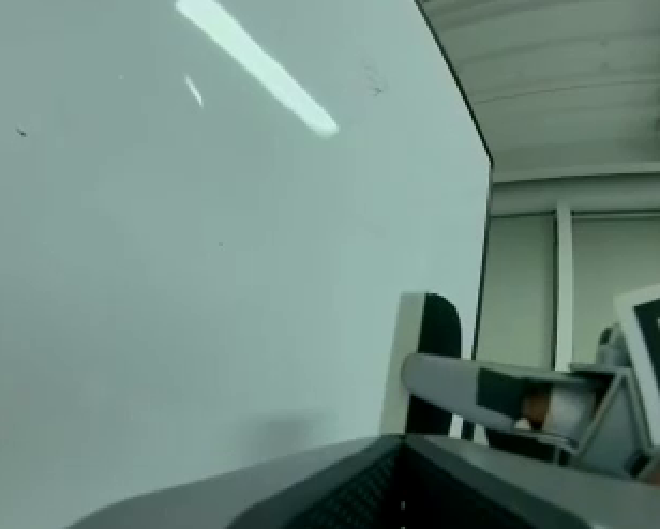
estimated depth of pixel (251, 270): 8.3 in
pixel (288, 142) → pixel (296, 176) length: 1.0 in
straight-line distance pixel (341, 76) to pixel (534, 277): 67.3 in
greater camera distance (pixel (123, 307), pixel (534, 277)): pixel (534, 277)
